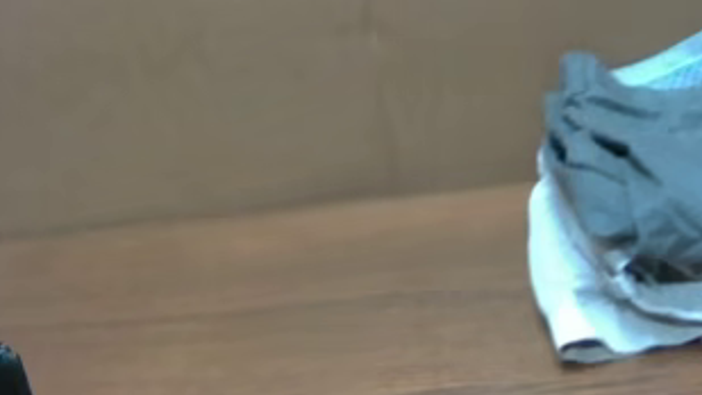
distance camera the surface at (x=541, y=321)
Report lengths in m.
About 0.463m.
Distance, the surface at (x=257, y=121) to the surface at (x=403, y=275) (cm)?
Close to 21.9cm.
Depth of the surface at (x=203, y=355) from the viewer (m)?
Its depth is about 0.505m.
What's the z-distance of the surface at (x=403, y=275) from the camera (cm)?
The camera is 54.2cm from the surface at (x=403, y=275).
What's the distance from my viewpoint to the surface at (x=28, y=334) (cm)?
Somewhere near 57.4cm.
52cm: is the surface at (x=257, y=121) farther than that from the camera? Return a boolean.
true
